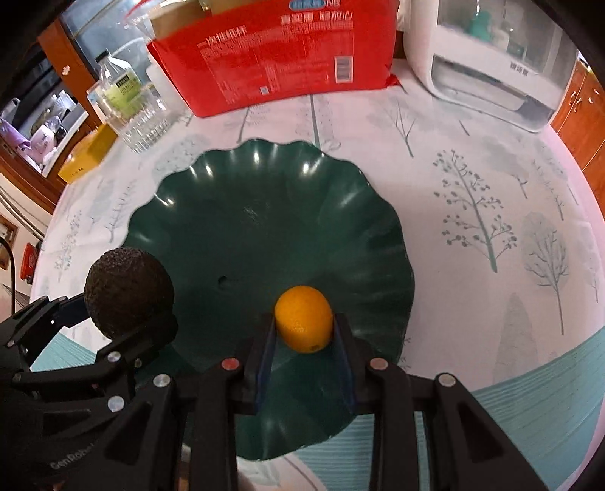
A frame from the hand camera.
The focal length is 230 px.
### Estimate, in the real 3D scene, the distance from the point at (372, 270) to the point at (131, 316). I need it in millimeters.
144 mm

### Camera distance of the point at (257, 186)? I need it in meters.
0.183 m

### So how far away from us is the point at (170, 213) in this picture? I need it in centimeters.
18.6 cm

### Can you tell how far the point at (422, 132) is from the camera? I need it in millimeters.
200 mm

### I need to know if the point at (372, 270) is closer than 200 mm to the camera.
yes

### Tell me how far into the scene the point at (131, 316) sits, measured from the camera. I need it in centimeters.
9.6 cm

